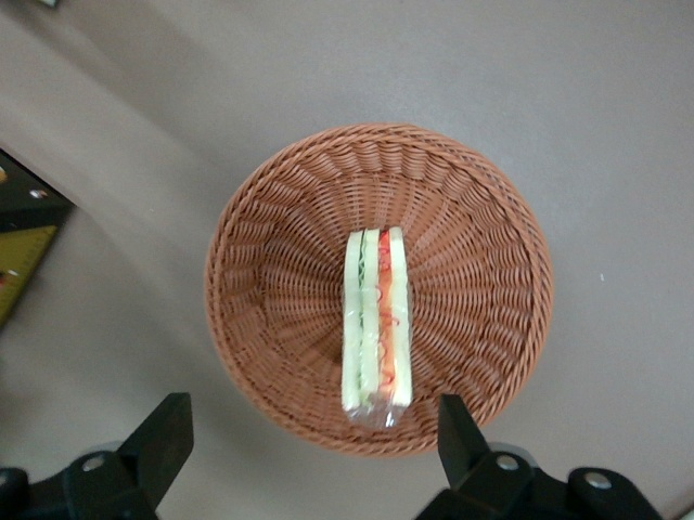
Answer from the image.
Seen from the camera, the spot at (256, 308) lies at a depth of forty-one centimetres.
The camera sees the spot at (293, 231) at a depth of thirty-nine centimetres.
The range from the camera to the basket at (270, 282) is forty-one centimetres.
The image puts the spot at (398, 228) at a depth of thirty-six centimetres.
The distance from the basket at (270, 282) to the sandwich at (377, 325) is thirteen centimetres.
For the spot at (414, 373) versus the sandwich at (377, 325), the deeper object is the spot at (414, 373).
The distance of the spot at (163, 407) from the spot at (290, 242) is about twenty-seven centimetres.
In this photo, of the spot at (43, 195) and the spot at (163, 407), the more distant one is the spot at (43, 195).
